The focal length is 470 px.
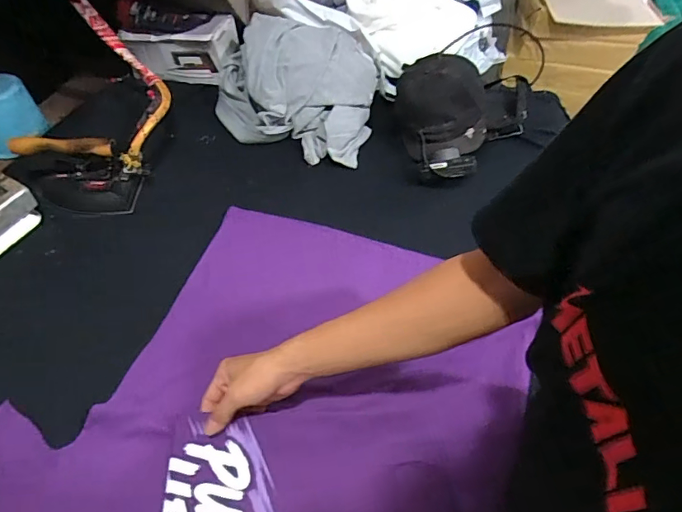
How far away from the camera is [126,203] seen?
0.82 metres

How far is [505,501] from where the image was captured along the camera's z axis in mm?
563

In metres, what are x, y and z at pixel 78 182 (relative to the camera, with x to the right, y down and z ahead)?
(-0.470, -0.132, 0.810)

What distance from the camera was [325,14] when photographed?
3.225 feet

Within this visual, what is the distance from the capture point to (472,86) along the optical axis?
881mm

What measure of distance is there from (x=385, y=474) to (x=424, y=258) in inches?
12.30

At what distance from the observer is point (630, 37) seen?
4.386 feet

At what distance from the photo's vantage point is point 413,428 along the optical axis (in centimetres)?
60.0

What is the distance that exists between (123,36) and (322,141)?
0.47 m

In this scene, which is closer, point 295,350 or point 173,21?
point 295,350

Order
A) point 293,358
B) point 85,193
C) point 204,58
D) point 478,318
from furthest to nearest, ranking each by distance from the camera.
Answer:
point 204,58 → point 85,193 → point 293,358 → point 478,318

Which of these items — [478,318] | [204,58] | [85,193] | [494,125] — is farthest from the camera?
[204,58]

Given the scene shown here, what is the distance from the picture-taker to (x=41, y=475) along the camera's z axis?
55.6cm

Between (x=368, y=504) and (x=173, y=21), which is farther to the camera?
(x=173, y=21)

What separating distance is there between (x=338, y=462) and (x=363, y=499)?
47mm

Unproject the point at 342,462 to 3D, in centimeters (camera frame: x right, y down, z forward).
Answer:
(0.1, 24.3, 57.9)

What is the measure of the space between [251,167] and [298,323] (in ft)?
1.14

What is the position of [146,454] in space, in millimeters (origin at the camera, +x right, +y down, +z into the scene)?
(-235, 237, 571)

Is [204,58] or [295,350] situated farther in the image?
[204,58]

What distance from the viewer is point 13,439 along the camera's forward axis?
581mm

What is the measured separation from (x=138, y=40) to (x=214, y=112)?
22.1 cm

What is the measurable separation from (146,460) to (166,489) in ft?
0.14

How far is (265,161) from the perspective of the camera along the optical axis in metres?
0.91
